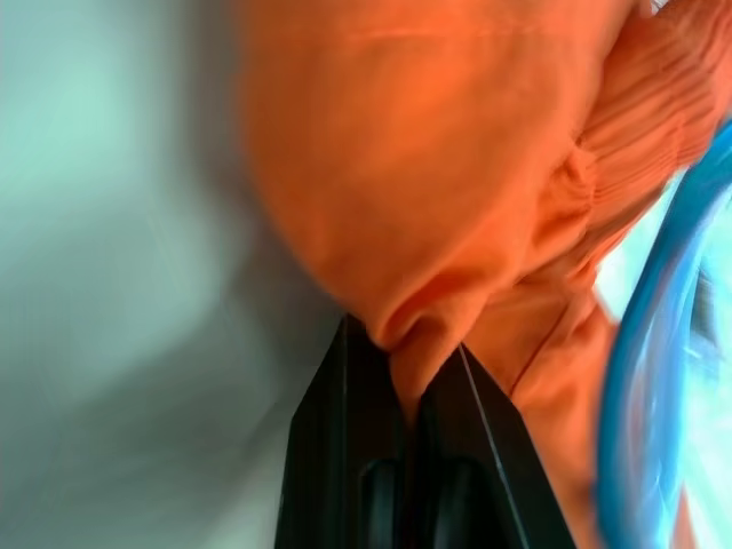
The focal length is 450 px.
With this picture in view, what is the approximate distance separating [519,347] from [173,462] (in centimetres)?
8.2

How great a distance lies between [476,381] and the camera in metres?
0.064

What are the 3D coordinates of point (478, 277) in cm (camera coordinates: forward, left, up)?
(7.1, -1.9, -0.1)

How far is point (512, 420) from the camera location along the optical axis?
0.208ft

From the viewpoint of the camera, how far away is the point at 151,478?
2.70 inches

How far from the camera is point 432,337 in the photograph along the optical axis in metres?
0.065

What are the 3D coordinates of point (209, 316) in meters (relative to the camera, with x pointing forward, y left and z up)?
(0.072, 0.024, -0.007)

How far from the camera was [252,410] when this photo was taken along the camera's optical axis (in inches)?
3.06

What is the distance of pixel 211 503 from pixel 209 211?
0.156 ft

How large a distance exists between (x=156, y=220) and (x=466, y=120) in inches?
1.97

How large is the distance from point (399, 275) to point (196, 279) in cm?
3.2

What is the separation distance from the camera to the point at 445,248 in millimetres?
66

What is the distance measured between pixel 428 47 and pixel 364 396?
52mm

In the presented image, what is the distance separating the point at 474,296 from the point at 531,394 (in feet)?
0.201

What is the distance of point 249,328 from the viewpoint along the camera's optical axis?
0.248 ft

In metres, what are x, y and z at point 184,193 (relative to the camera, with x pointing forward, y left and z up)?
(0.068, 0.026, 0.012)

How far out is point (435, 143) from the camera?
0.230 ft

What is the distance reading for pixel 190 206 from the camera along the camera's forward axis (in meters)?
0.068
